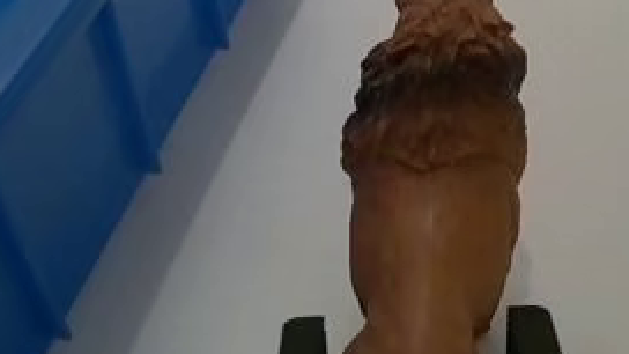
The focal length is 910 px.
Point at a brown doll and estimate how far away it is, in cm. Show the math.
Pixel: (428, 202)
Endpoints: (350, 248), (514, 248)
Size in the image = 514 - 350 = 164 px
Actual size ≈ 3.0 cm
Distance = focal length * actual size / size in the image = 910 * 3.0 / 164 = 16.6 cm
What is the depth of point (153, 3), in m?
0.206
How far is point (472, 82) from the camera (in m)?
0.165
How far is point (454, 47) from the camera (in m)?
0.164
